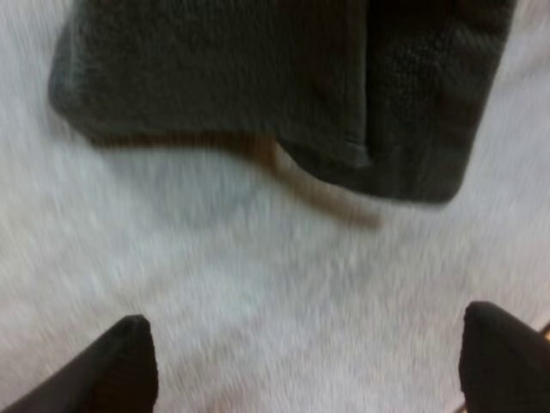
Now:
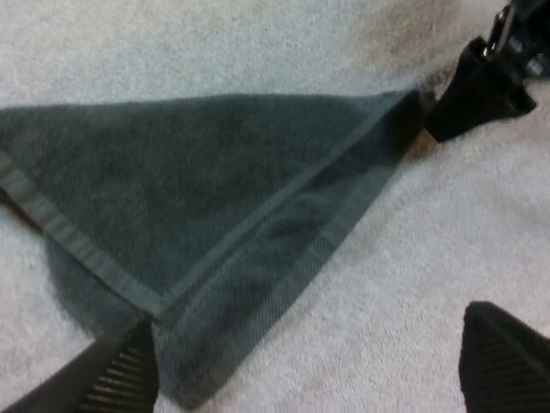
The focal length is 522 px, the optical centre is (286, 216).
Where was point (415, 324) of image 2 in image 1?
[436, 271]
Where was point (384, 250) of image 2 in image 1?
hidden
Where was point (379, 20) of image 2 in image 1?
out of view
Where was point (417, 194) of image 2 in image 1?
hidden
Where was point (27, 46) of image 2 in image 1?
out of view
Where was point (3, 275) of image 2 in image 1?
out of view
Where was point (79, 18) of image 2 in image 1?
out of view
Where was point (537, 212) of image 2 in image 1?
out of view
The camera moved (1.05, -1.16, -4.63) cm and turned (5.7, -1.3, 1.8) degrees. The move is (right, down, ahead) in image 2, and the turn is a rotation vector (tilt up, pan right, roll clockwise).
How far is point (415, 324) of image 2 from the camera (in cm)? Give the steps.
In image 1: (436, 271)
Lens distortion: small
With the camera's turn undone = (436, 271) rotated by (-5.7, 1.3, -1.8) degrees = (454, 320)
Disparity in x = 454 - 415 = 39 px
Pixels from centre = 454 - 286 = 168 px
Depth = (focal length · move right - pixels from centre · move ahead) / disparity = (522 · 1.05 - 168 · (-4.63)) / 39 = (548.1 - (-777.84)) / 39 = 1325.94 / 39 = 34.0 cm
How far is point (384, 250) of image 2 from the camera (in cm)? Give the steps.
In image 1: hidden, so can't triangulate
Depth ≈ 35.4 cm
